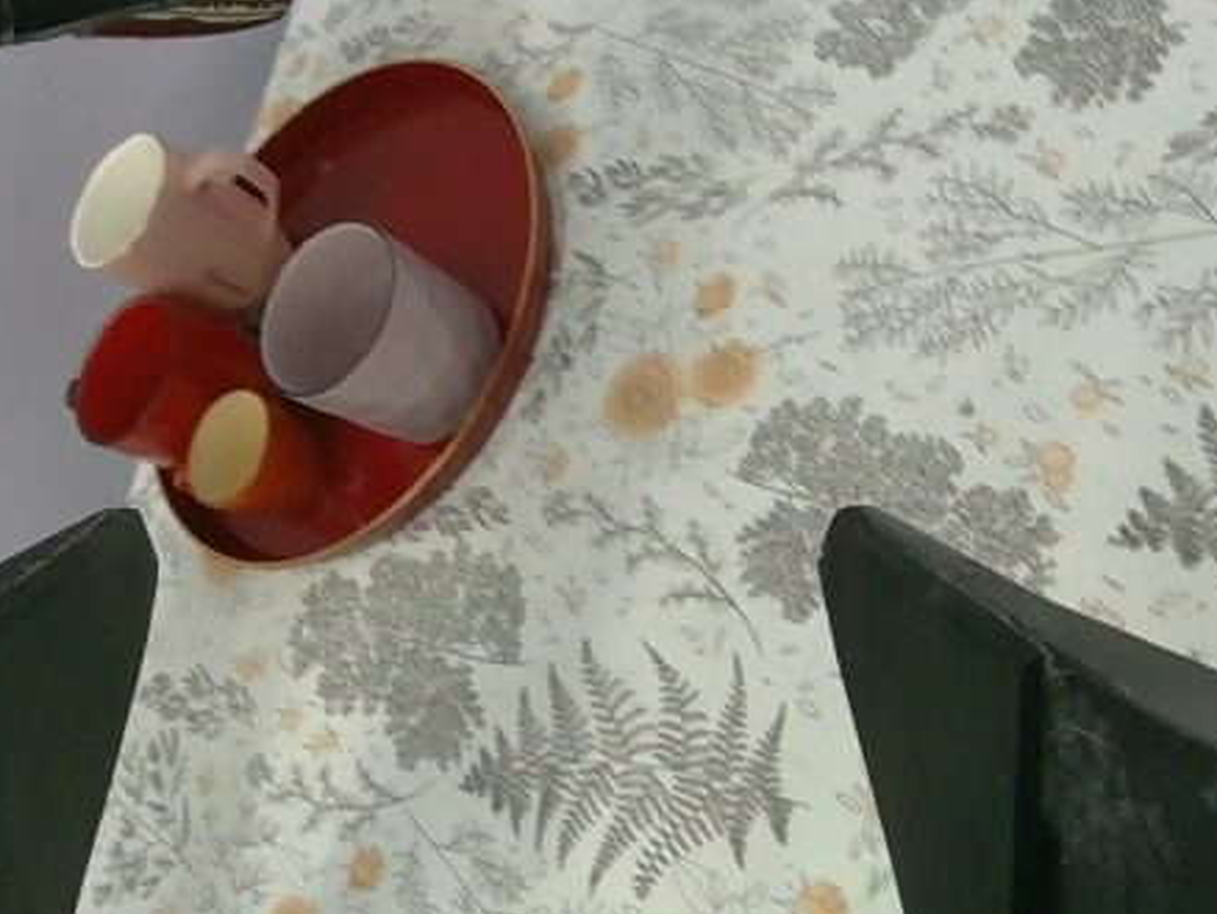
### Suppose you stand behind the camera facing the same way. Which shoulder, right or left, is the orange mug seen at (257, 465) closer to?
left

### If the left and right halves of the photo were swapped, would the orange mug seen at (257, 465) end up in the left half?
no

